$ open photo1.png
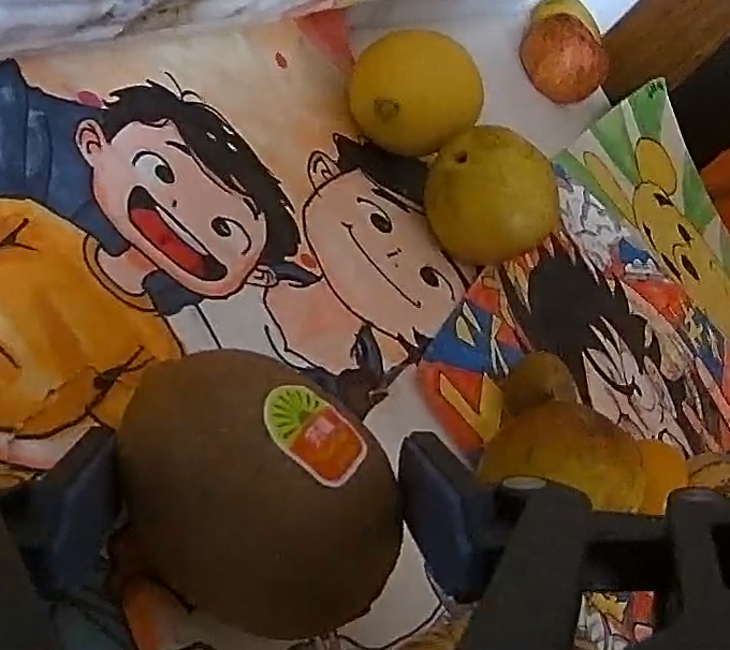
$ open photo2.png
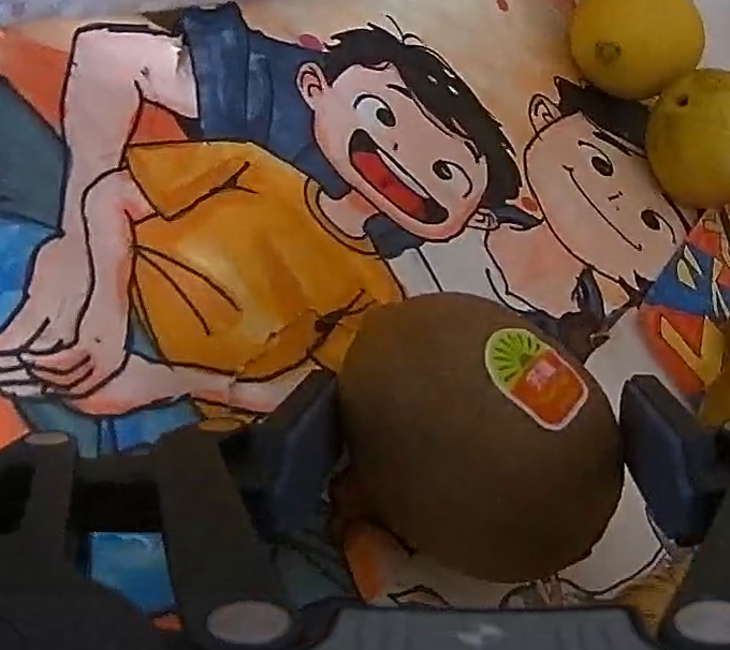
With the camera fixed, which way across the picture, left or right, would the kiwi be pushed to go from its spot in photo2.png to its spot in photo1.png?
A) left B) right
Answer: A) left
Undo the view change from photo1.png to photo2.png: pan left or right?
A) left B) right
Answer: B) right
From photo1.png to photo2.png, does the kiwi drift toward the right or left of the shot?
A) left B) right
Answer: B) right
